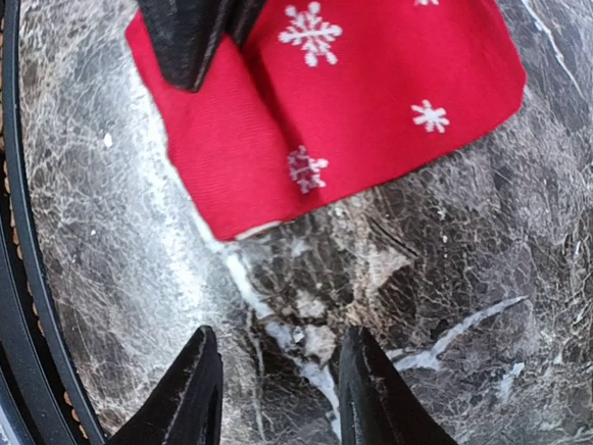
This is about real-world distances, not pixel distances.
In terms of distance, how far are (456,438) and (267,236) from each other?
0.117 m

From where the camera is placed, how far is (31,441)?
11.2cm

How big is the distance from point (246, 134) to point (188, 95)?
0.87 inches

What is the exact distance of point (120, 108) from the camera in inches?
4.41

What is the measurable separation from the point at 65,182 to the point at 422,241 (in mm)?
132

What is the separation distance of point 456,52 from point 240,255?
10.1cm

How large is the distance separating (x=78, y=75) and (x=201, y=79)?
2.61 inches

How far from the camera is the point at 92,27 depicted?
111mm

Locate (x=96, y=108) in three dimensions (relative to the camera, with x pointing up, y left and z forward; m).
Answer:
(0.043, 0.074, 0.112)

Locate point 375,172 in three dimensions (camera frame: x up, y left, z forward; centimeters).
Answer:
(1.6, -2.5, 11.0)

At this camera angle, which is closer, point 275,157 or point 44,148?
point 275,157

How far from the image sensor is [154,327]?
0.114m

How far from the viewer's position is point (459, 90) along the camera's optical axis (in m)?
0.102

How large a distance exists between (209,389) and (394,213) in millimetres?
80

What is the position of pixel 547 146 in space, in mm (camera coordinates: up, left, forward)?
(31, -104, 117)

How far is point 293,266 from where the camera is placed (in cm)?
11.5

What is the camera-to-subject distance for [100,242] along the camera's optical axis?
0.113 meters

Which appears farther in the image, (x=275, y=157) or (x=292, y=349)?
(x=292, y=349)

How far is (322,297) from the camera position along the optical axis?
0.379 feet

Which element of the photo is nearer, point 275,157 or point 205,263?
point 275,157

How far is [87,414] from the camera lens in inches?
4.47
